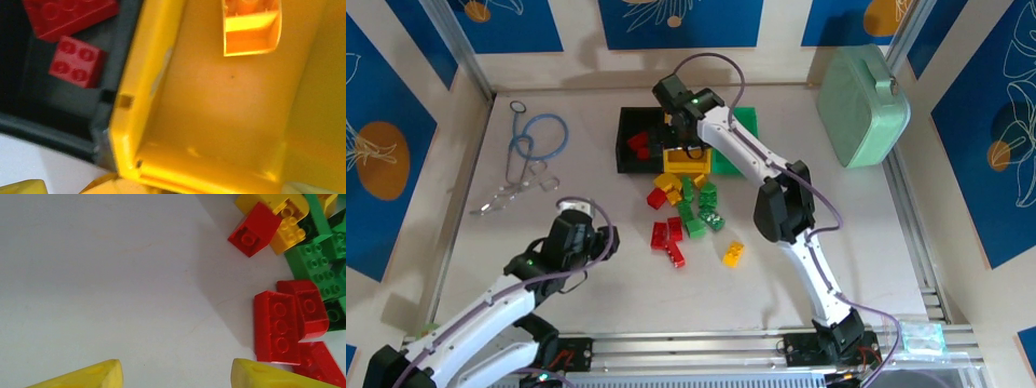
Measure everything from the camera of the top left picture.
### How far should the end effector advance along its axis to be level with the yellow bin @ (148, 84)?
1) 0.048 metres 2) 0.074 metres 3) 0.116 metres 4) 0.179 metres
1

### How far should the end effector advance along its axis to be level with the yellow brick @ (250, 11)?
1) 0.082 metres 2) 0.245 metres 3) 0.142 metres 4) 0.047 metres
1

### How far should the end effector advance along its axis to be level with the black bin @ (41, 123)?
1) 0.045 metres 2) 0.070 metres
2

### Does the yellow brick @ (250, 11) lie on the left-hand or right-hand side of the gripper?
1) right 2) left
1

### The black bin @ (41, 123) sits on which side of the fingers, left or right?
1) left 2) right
1

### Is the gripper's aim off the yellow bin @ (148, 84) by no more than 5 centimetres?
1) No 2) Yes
2

